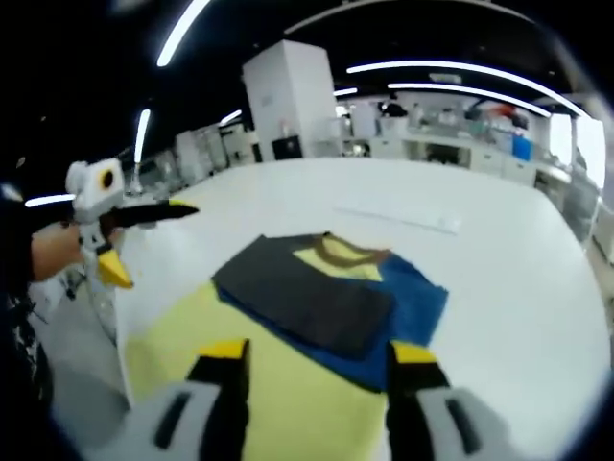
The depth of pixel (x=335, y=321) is 22 cm.
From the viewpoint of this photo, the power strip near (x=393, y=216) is 40 cm away.
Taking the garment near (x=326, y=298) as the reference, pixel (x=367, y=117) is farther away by 169 cm.
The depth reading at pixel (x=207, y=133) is 462 cm.
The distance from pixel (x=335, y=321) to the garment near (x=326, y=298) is 4 cm.
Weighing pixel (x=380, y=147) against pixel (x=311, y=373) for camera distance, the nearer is pixel (x=311, y=373).
